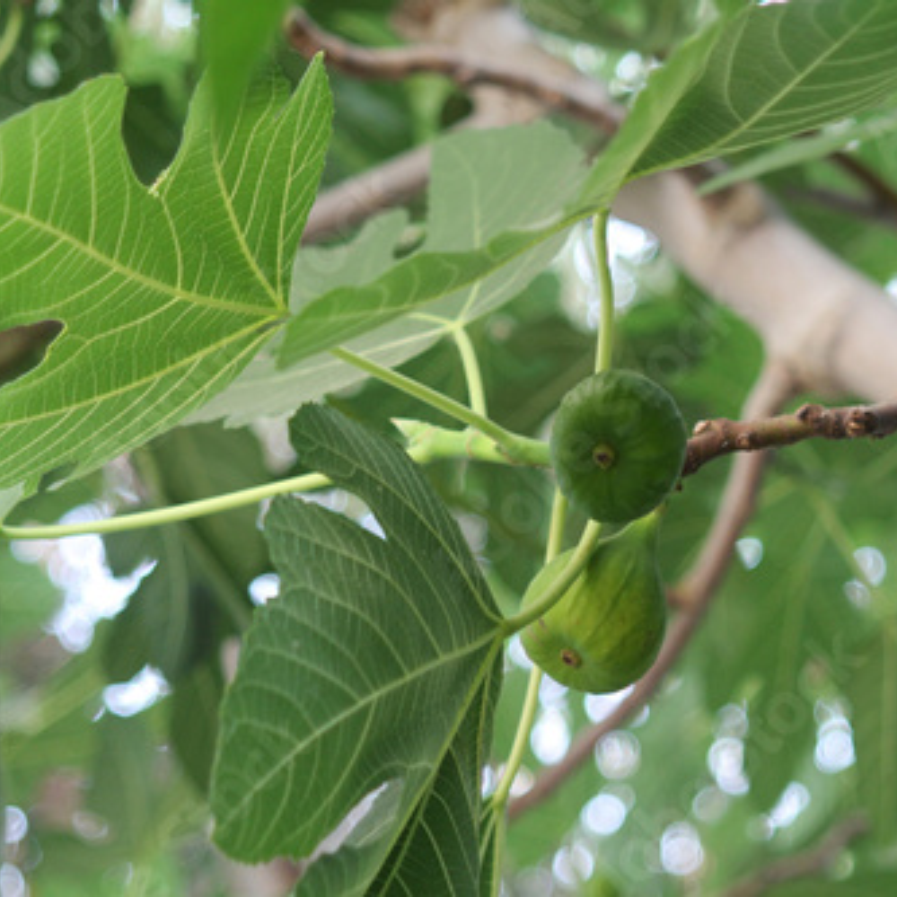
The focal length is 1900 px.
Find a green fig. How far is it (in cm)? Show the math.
Location: (602, 615)
Endpoints: (561, 682), (658, 515)
Apparent size = sqrt((658 - 561)**2 + (682 - 515)**2) = 193 px
Real size ~ 4.2 cm
Depth = focal length * real size / apparent size = 1900 * 4.2 / 193 = 41.3 cm
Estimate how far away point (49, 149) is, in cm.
35.6
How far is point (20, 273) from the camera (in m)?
0.37
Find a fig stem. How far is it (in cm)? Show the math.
Location: (429, 397)
Endpoints: (335, 348), (515, 443)
Apparent size = sqrt((515 - 335)**2 + (443 - 348)**2) = 204 px
Real size ~ 4.6 cm
Depth = focal length * real size / apparent size = 1900 * 4.6 / 204 = 42.8 cm
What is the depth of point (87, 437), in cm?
39.8
